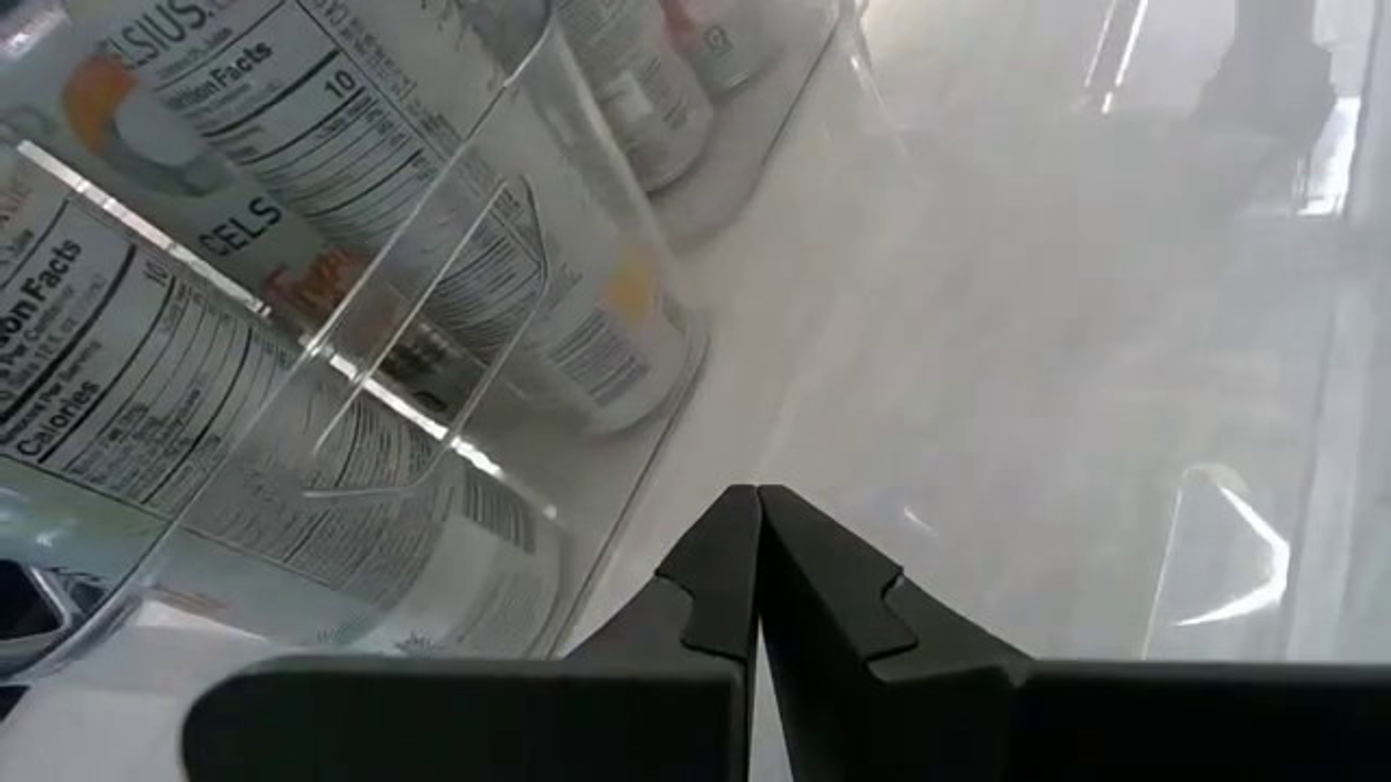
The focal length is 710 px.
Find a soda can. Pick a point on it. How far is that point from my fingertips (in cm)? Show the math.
Where the fingertips would meet: pixel (766, 520), depth ≈ 11.0 cm
Soda can: pixel (335, 90), depth ≈ 13.3 cm
Forward = object depth − fingertip depth = 13.3 − 11.0 = 2.3 cm
Right of the fingertips ≈ -8.0 cm
Down from the fingertips ≈ -7.7 cm
Distance = √(forward² + right² + down²) = √(2.3² + (-8.0)² + (-7.7)²) = 11.3 cm
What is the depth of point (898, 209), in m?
0.224
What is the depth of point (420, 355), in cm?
22.0
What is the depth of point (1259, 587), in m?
0.132
